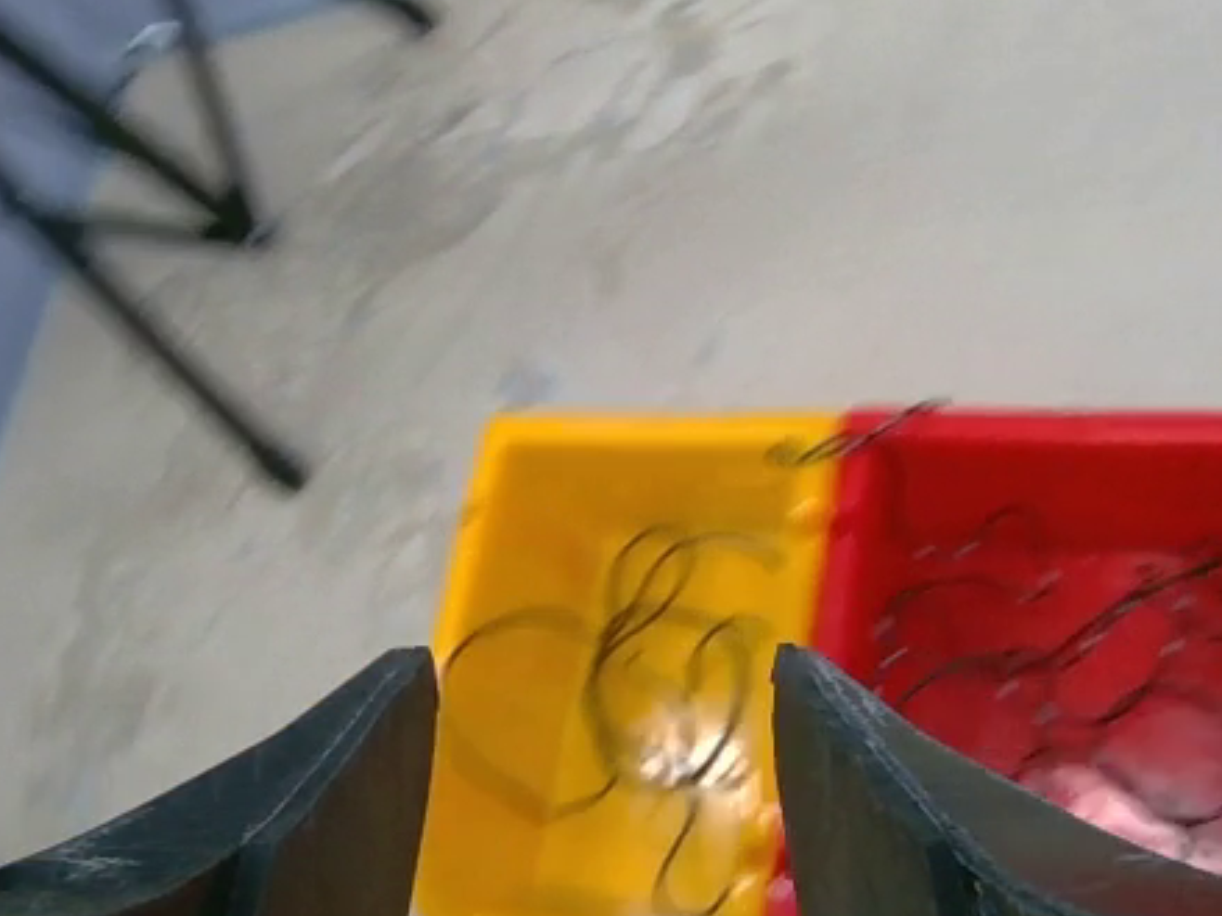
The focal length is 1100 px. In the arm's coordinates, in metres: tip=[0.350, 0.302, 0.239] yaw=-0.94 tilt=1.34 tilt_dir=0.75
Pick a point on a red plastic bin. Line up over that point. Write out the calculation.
Red plastic bin: at (995, 535)
Going straight down, the gripper lands at: (944, 876)
Error right in the image ≈ 0.032 m
Error up in the image ≈ 0.094 m
Image right, in the arm's axes = (cos(yaw), sin(yaw)) = (cos(-0.94), sin(-0.94)) = (0.590, -0.808)
Image up, in the arm's axes = (-sin(yaw), cos(yaw)) = (0.808, 0.590)
Move = error right × image right + error up × image up = 0.032 × (0.590, -0.808) + 0.094 × (0.808, 0.590) = (0.095, 0.030) m
New position = tip + move = (0.350, 0.302) + (0.095, 0.030) = (0.445, 0.332) m
Distance to move = √(0.095² + 0.030²) = 0.100 m
Lined up to begin with (within 0.02 m)? 0.100 ≥ 0.02, so no
